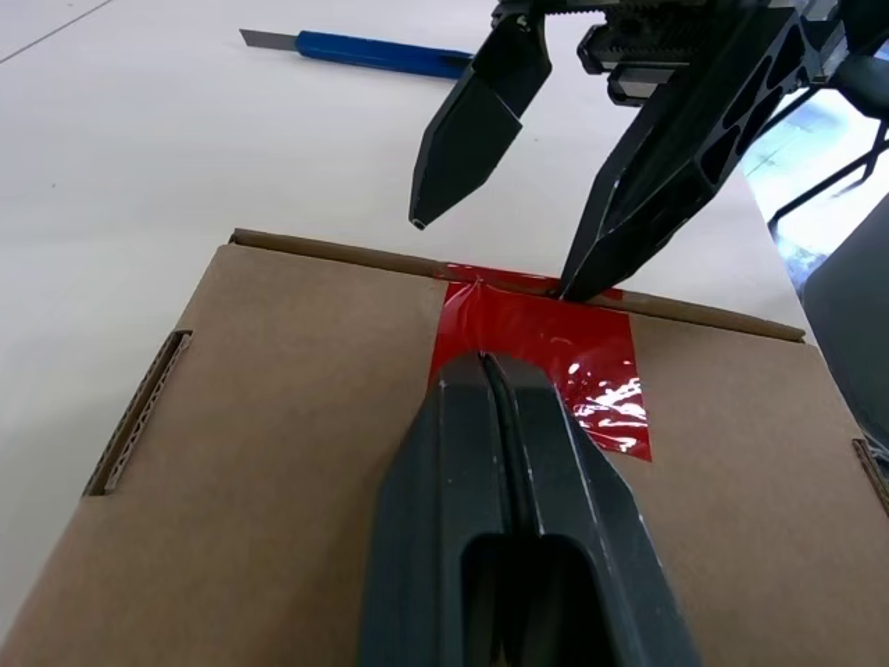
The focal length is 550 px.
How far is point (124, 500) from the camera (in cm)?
8.5
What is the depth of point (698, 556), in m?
0.091
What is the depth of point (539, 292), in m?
0.130
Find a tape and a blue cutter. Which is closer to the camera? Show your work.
Tape: at (557, 349), depth ≈ 11.7 cm
Blue cutter: at (374, 53), depth ≈ 33.9 cm
Depths: 11.7 < 33.9
Closer: tape
